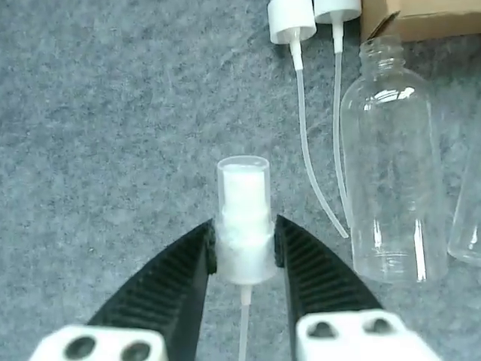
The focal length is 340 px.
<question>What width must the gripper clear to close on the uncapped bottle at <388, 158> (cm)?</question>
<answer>5 centimetres.</answer>
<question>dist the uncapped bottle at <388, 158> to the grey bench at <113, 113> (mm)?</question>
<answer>153 millimetres.</answer>
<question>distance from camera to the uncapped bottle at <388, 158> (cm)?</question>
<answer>18 centimetres.</answer>
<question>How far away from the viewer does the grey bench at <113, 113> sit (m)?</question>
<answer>0.19 metres.</answer>
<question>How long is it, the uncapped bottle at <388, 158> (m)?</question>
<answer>0.13 metres.</answer>
